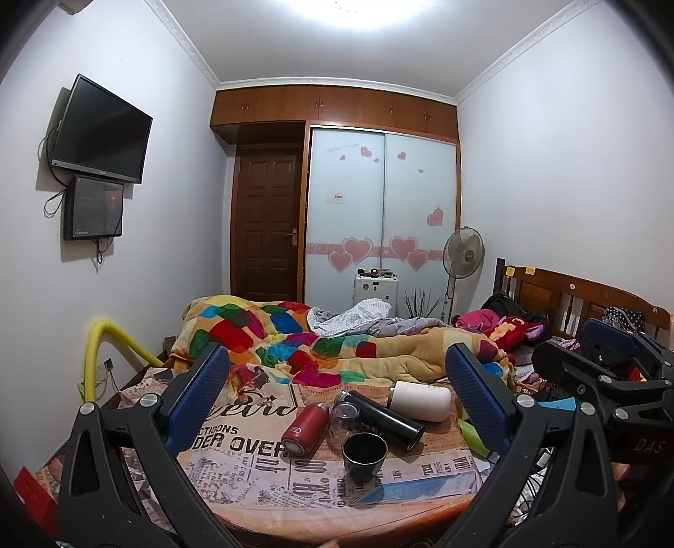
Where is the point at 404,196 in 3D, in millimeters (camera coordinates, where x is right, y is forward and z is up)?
(621, 2292, 706)

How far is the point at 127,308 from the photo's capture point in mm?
1157

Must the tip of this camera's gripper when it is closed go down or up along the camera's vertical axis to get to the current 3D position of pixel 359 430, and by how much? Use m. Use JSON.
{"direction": "down", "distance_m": 0.272}

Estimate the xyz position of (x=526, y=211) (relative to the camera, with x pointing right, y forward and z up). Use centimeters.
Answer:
(125.4, 135.2, 40.0)

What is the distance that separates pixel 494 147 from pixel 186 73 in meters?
2.583

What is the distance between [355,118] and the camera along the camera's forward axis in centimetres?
214.1

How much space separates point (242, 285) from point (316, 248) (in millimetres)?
1198

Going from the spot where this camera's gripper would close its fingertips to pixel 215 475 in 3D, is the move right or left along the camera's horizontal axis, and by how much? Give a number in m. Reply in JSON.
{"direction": "left", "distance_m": 0.215}

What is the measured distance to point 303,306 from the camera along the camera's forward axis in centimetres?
136.4

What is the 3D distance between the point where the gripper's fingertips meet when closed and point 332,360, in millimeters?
851

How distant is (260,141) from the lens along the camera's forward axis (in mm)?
2651

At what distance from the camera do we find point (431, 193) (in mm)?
2297

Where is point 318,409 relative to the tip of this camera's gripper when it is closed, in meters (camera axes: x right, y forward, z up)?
(-0.037, 0.332, -0.239)

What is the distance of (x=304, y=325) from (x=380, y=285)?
968 millimetres

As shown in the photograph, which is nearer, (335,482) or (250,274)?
(335,482)

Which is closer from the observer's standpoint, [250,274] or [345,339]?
[345,339]

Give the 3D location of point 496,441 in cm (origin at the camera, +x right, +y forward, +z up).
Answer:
(5.5, 6.3, -5.9)

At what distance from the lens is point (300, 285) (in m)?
2.345

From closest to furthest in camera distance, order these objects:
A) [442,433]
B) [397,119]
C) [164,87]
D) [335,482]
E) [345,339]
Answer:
[335,482], [442,433], [345,339], [164,87], [397,119]

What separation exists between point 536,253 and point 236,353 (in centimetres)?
169.8

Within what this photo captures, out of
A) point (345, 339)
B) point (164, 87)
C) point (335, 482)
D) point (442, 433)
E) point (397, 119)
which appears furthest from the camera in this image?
point (397, 119)

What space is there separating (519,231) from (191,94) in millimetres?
2783

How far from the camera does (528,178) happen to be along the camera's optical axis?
1.292m

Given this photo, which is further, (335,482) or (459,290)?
(459,290)

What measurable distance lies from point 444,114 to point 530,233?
1.637 metres

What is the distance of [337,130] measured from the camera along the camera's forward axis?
219.0 centimetres

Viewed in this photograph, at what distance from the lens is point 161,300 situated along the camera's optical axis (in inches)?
62.10
